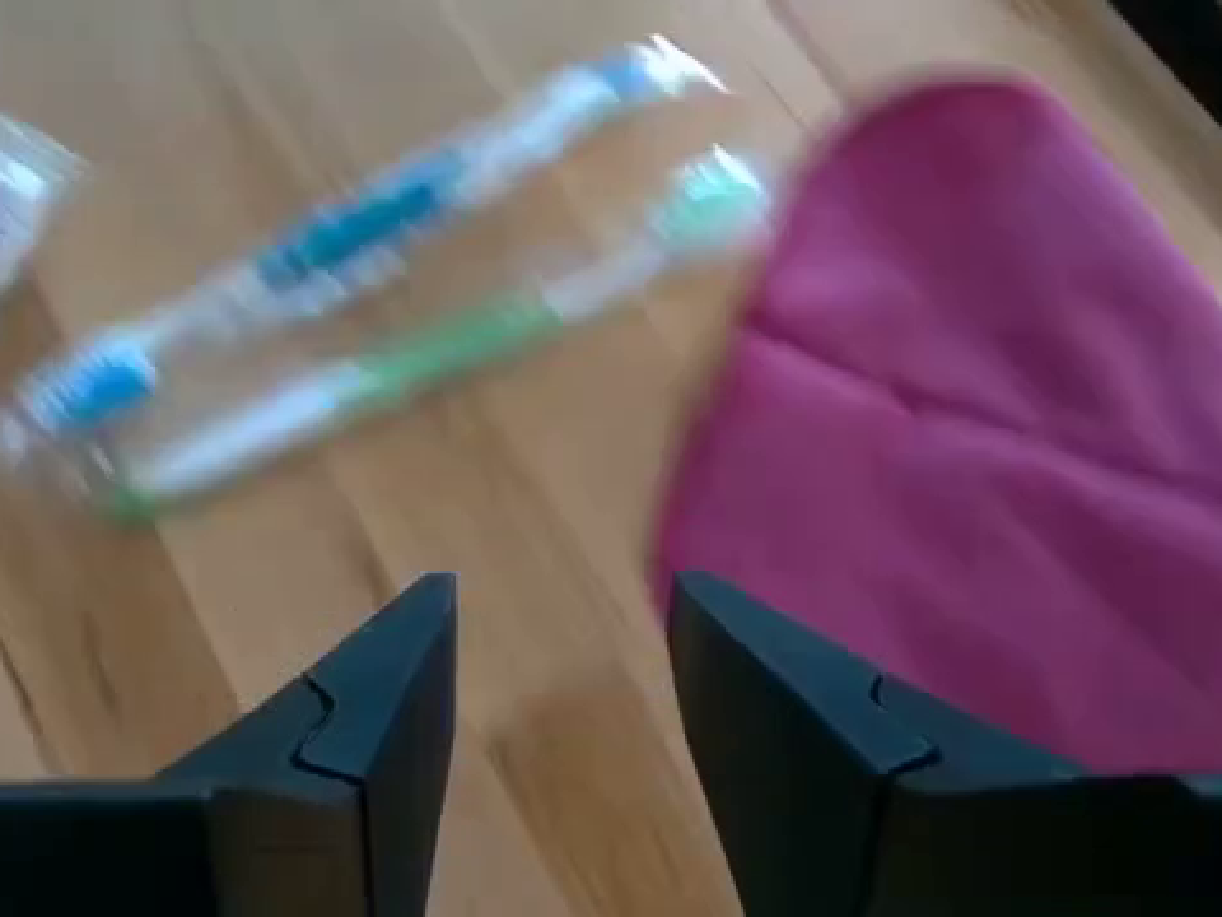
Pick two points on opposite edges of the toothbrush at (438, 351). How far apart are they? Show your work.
True size: about 18.8 cm
Opposite edges: (133, 516), (756, 180)
Size in pixels = sqrt((756 - 133)^2 + (516 - 180)^2) = 708 px
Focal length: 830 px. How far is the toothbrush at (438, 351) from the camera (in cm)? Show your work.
Depth = focal length * true size / size in pixels = 830 * 18.8 / 708 = 22.0 cm
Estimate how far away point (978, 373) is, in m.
0.21
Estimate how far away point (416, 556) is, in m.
0.20
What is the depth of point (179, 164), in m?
0.23
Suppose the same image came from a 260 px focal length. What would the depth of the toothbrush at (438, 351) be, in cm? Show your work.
Depth = focal length * true size / size in pixels = 260 * 18.8 / 708 = 6.9 cm
